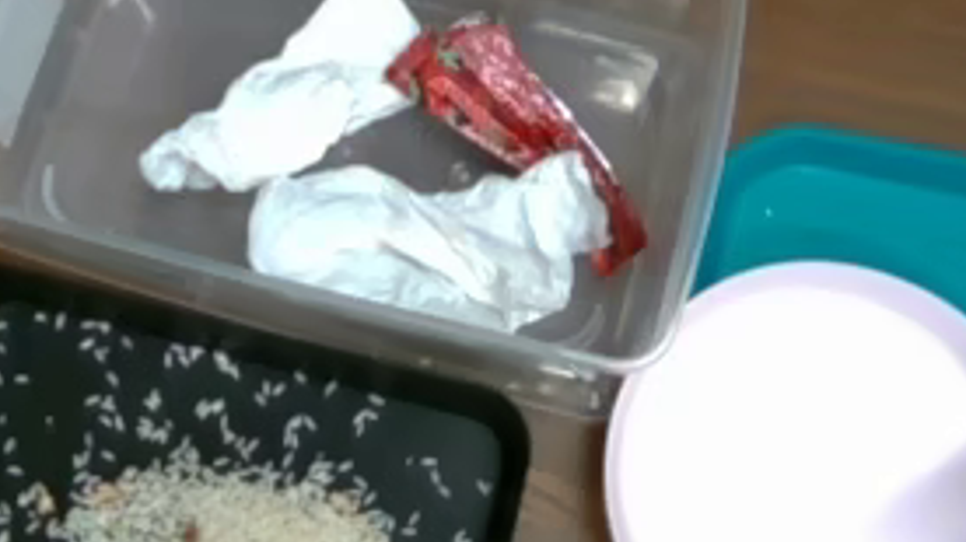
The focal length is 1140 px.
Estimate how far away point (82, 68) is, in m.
0.566
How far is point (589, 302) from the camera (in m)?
0.507
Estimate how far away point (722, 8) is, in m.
0.453
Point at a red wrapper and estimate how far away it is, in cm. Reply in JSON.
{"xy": [460, 68], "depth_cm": 51.7}
